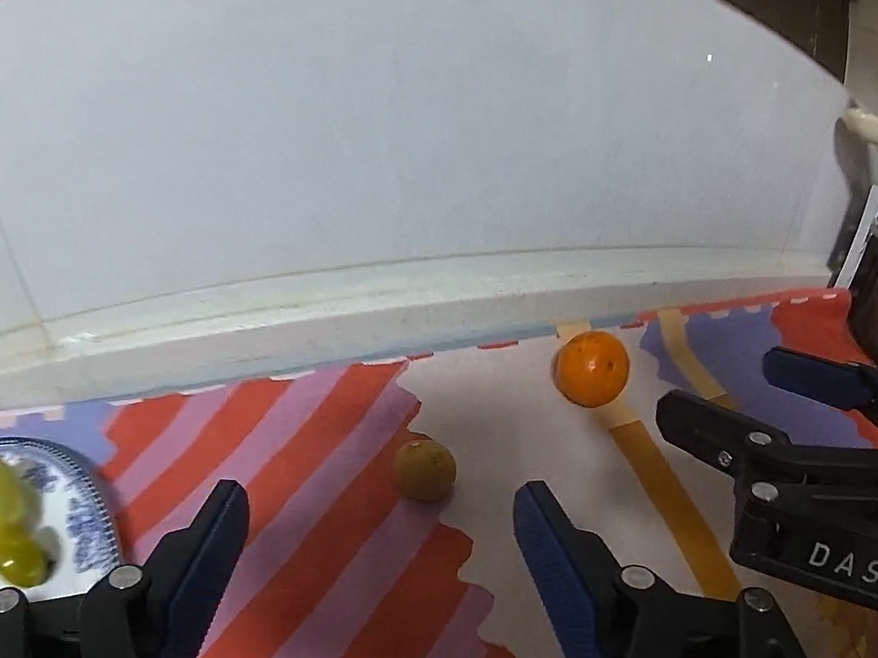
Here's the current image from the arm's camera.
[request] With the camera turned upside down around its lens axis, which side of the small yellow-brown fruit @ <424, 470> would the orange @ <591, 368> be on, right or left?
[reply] Left.
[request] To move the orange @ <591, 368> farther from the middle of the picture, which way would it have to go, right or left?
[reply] Right.
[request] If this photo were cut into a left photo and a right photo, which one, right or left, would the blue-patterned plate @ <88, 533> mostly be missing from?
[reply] Right.
